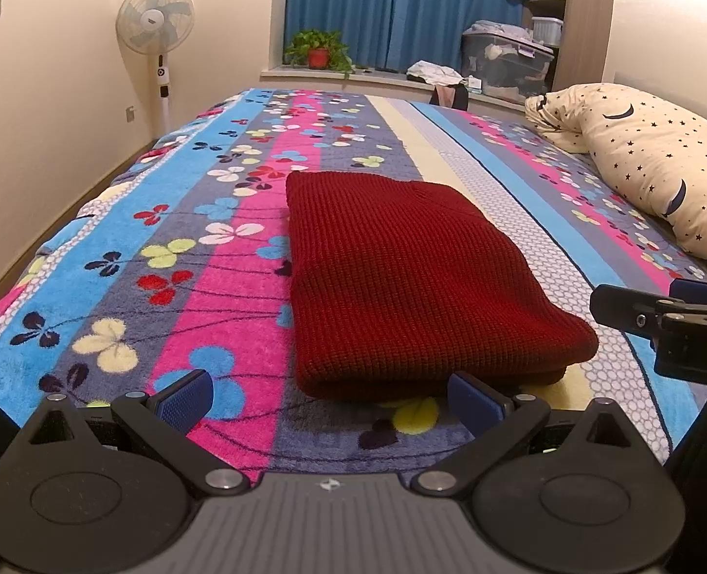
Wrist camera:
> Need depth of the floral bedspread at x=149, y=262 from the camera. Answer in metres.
roughly 0.38 m
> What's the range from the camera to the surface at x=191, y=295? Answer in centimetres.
roughly 35 cm
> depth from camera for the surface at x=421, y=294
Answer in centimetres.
roughly 28 cm
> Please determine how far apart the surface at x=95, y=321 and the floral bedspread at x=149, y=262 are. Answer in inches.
roughly 4 in
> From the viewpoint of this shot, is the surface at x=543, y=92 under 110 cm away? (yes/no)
no
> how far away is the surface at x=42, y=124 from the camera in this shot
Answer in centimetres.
roughly 96 cm
